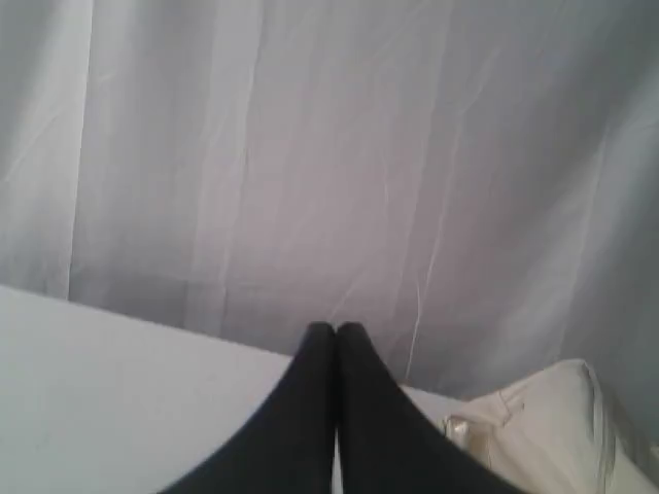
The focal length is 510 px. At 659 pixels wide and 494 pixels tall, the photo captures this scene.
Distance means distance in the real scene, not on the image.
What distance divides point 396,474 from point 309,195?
2.093 ft

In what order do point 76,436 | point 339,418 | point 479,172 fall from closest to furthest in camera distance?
point 339,418
point 76,436
point 479,172

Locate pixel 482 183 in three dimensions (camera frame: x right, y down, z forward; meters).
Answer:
(0.201, -0.052, 0.660)

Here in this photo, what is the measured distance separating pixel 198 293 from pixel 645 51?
660mm

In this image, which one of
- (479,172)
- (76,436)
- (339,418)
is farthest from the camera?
(479,172)

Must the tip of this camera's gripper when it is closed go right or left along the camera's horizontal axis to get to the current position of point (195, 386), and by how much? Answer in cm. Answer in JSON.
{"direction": "left", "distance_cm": 16.3}

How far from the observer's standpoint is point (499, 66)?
62.7cm

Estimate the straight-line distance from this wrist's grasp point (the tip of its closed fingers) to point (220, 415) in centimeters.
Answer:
50.7

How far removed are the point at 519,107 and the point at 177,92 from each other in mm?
448

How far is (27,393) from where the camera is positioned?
52.6 centimetres

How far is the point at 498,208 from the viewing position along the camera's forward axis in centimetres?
66.3

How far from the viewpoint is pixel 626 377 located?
0.682 meters

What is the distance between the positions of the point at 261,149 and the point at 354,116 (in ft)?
0.444

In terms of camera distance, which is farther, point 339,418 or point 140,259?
point 140,259

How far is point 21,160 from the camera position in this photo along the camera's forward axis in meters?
0.750

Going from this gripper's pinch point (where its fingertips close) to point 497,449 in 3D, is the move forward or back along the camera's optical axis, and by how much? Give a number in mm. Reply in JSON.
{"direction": "forward", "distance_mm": 314}

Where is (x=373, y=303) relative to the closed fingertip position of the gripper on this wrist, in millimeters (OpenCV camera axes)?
(63, 80, 594)

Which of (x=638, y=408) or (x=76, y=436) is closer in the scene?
(x=76, y=436)

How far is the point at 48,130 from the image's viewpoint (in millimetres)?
734

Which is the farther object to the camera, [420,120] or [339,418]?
[420,120]

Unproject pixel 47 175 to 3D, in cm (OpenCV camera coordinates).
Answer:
(-40.9, -7.1, 74.8)

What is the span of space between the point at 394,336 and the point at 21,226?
1.907 feet

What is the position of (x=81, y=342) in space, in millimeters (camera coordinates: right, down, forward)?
(-317, 153, 660)

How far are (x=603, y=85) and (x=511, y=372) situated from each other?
1.279 ft

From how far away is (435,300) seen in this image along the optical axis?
70.0 cm

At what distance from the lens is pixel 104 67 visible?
2.305 ft

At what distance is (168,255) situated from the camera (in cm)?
74.6
